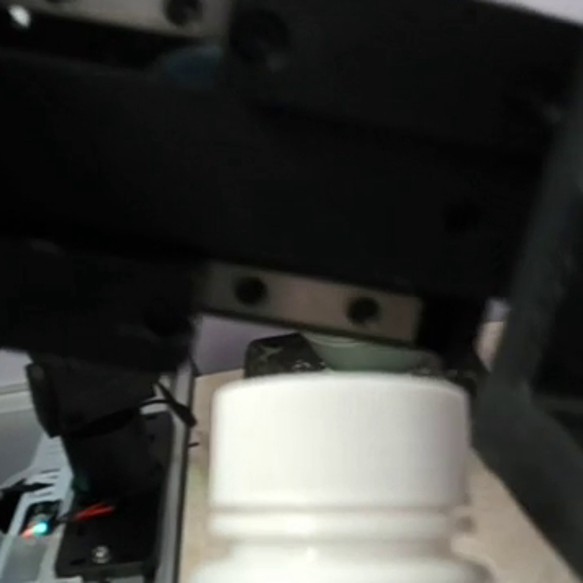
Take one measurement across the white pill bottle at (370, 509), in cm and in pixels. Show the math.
True size: about 2.5 cm
Opposite edges: (209, 509), (461, 509)
Size in the image = 461 - 209 = 252 px
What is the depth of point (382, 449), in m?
0.077
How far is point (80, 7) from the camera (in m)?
0.123
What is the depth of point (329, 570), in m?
0.072
